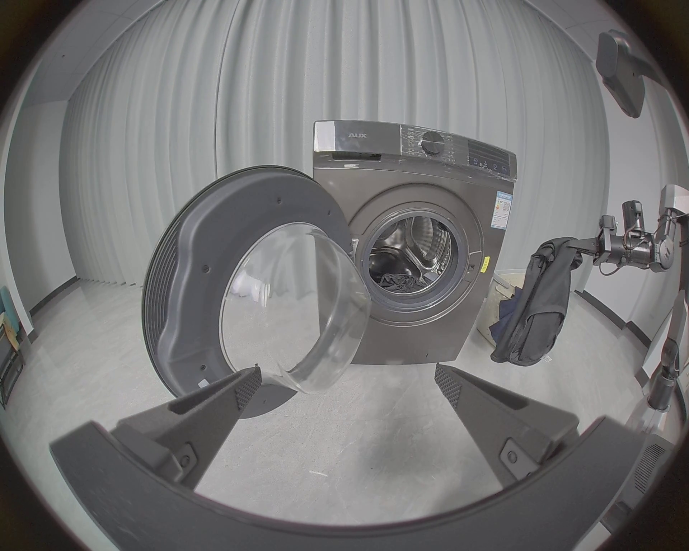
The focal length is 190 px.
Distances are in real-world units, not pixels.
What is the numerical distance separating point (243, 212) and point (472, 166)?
1.760ft

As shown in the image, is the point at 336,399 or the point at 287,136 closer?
the point at 336,399

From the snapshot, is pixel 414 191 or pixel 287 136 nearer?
pixel 414 191

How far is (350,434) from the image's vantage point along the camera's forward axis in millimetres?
476

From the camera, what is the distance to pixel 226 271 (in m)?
0.189

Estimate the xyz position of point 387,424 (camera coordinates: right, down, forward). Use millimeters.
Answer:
(141, 494, 504)

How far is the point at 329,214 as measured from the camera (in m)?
0.348

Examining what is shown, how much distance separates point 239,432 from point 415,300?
74.2cm

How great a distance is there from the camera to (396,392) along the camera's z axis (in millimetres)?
618

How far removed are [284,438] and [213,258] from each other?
599 mm

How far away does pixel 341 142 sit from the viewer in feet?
1.269

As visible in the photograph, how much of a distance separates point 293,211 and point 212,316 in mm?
179

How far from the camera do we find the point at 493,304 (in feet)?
2.549

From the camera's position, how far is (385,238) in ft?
2.533

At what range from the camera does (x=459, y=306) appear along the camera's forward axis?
582 mm

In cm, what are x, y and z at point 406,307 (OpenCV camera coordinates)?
(20.5, 10.6, 59.4)

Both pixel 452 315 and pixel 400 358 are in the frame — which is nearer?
pixel 452 315
